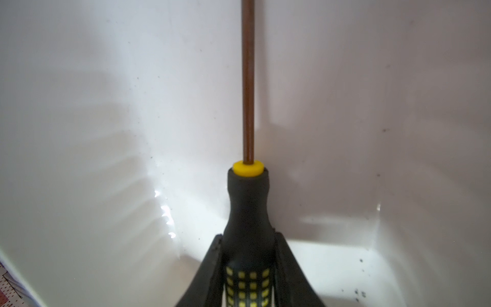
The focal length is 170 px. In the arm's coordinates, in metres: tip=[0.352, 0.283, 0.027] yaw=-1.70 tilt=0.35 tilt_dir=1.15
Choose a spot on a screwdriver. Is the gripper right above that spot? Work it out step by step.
Screwdriver: at (248, 207)
Going straight down, the gripper lands at: (245, 250)
Offset right in the image ≈ 0.002 m
Offset up in the image ≈ 0.031 m
Image right, in the arm's axes = (cos(yaw), sin(yaw)) = (cos(-1.70), sin(-1.70)) = (-0.129, -0.992)
Image up, in the arm's axes = (-sin(yaw), cos(yaw)) = (0.992, -0.129)
Move = offset right · image right + offset up · image up = 0.002 · (-0.129, -0.992) + 0.031 · (0.992, -0.129) = (0.030, -0.006) m
New position = tip + move = (0.352, 0.283) + (0.030, -0.006) = (0.382, 0.277) m
Distance to move = √(0.030² + (-0.006)²) = 0.031 m
Lined up (within 0.02 m)? 0.031 ≥ 0.02, so no
